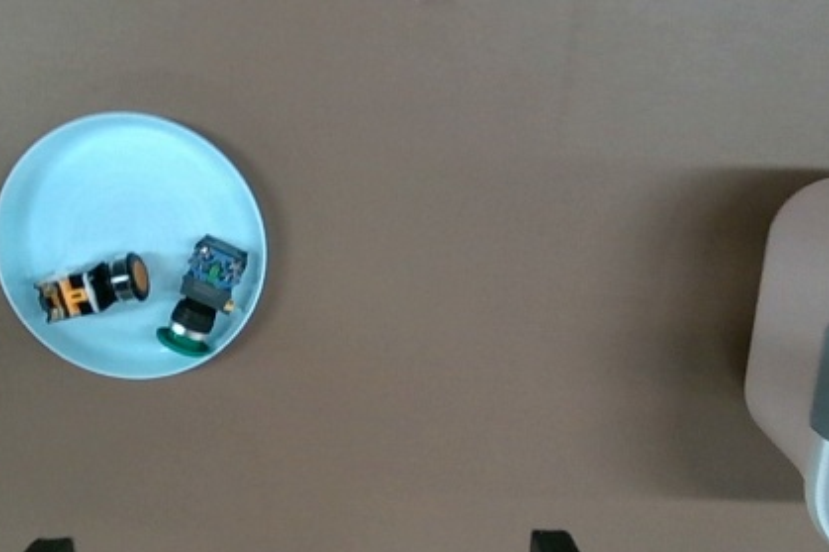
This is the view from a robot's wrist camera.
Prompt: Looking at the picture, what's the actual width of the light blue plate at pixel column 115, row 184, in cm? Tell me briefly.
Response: For the light blue plate at pixel column 115, row 184, the width is 18.6 cm.

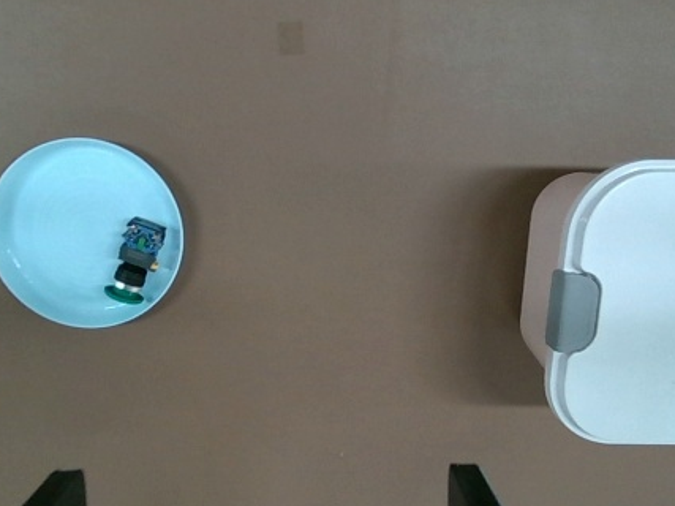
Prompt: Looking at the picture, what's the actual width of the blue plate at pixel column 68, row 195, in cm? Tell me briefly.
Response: For the blue plate at pixel column 68, row 195, the width is 18.8 cm.

